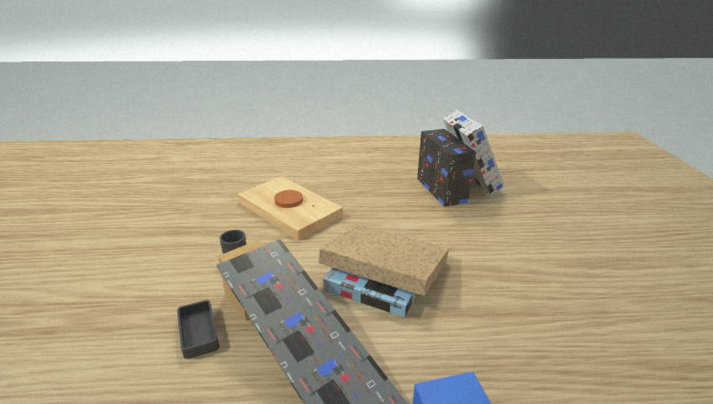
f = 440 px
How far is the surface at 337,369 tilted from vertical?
About 74 deg.
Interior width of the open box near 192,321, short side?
About 1.2 in.
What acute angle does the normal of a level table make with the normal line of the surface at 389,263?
About 13 deg.
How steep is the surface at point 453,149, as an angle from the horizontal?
About 0 deg.
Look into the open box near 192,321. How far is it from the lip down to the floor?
About 0.5 in.
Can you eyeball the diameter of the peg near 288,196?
About 1.8 in.
